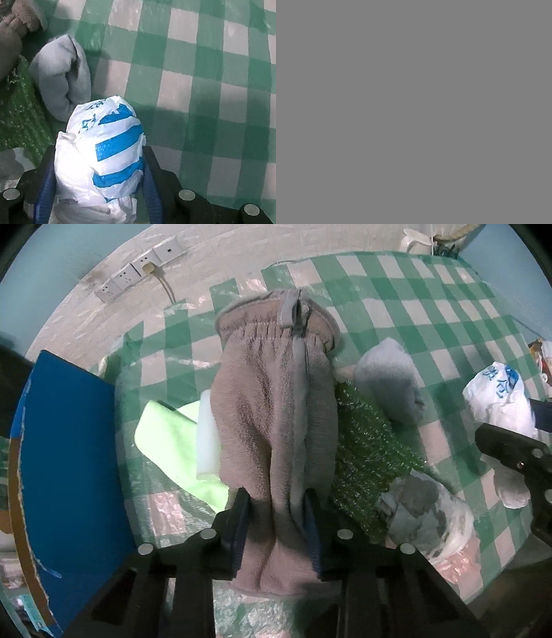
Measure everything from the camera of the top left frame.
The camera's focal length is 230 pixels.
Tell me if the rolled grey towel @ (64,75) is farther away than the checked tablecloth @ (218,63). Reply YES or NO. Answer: NO
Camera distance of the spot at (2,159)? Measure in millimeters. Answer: 137
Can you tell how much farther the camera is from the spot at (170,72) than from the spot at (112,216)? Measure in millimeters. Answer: 112
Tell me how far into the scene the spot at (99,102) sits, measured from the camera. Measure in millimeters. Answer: 105
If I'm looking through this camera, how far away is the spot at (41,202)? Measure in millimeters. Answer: 73
